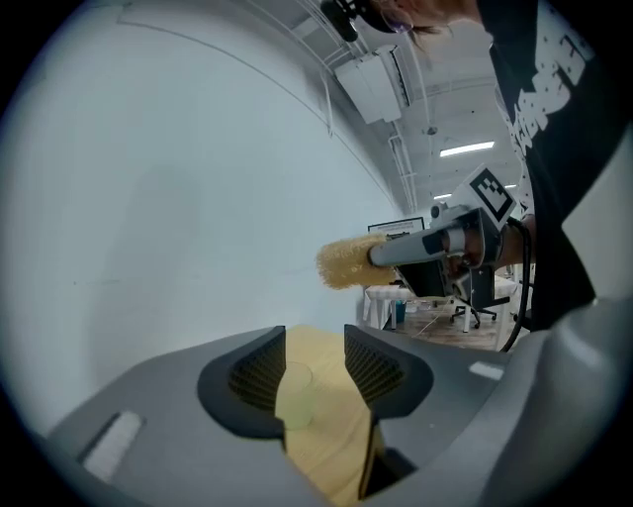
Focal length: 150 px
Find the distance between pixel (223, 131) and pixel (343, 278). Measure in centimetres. 66.4 centimetres.
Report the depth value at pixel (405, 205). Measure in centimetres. 456.9 centimetres.
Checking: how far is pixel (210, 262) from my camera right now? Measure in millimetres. 379 millimetres.
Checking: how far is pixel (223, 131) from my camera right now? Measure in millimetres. 409 millimetres.
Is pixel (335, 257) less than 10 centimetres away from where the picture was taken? No.
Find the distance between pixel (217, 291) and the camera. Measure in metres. 0.385 metres.
